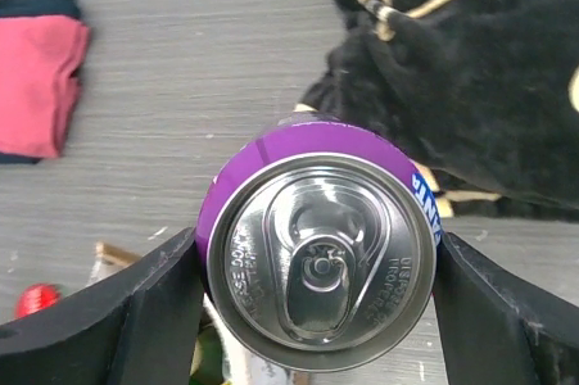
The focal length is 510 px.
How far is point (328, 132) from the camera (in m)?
0.12
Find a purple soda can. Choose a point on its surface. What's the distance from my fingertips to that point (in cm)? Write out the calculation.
Where the fingertips would meet: pixel (318, 239), depth ~ 14.9 cm
Purple soda can: pixel (320, 225), depth ~ 11.8 cm
Ahead = object depth - fingertip depth = 11.8 - 14.9 = -3.1 cm
Right of the fingertips ~ 0.1 cm
Down from the fingertips ~ -0.7 cm
Total distance = sqrt(ahead**2 + right**2 + down**2) = sqrt((-3.1)**2 + 0.1**2 + (-0.7)**2) = 3.2 cm
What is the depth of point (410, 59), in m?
0.43
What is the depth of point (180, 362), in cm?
11.7
